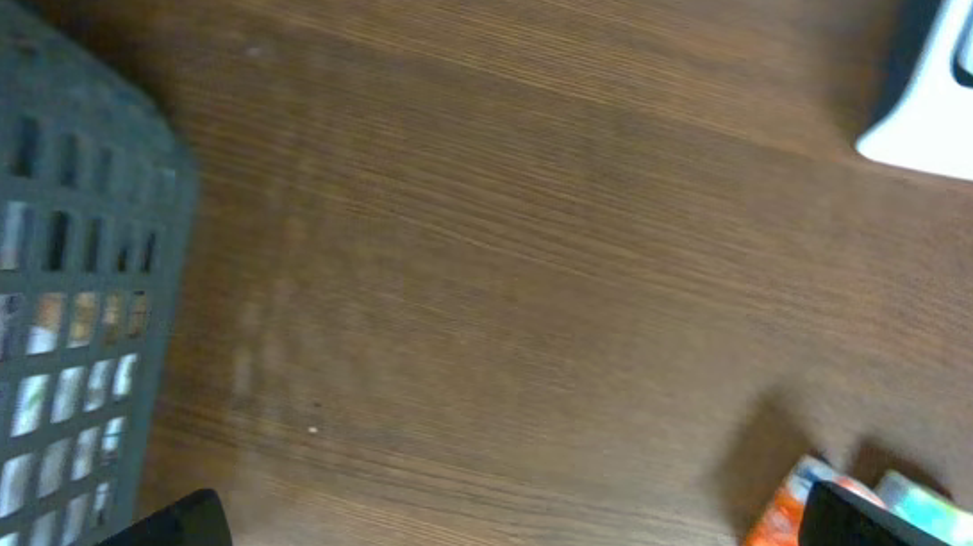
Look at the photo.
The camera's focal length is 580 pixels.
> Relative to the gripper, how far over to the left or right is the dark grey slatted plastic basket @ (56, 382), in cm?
21.9 centimetres to the left
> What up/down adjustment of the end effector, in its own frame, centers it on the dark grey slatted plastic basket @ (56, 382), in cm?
7.6 centimetres down
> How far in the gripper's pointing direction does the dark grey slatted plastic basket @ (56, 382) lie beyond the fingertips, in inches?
6.2 inches
